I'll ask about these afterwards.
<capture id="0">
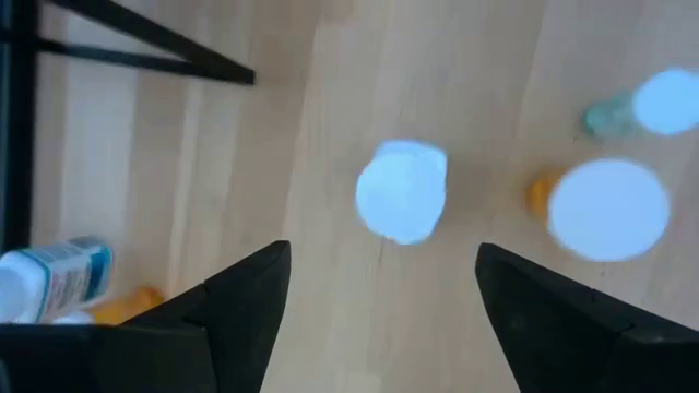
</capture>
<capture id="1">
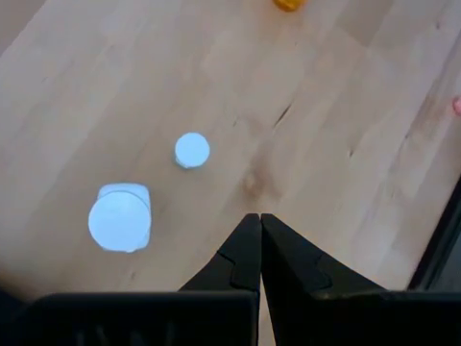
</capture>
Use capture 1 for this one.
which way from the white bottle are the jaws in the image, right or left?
Right.

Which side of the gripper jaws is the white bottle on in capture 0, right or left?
Left.

